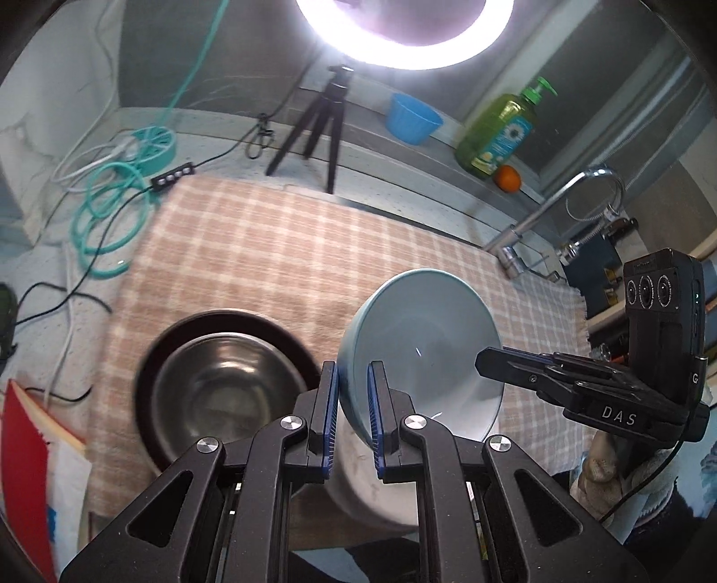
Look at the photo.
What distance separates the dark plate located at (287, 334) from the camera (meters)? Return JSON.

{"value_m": 0.196}

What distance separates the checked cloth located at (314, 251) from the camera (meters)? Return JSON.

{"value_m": 0.327}

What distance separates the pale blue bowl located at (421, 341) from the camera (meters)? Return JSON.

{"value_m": 0.163}

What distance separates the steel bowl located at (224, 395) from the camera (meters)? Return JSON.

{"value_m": 0.201}

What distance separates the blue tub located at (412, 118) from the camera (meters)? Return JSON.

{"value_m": 0.404}

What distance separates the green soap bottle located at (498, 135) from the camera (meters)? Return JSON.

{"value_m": 0.416}

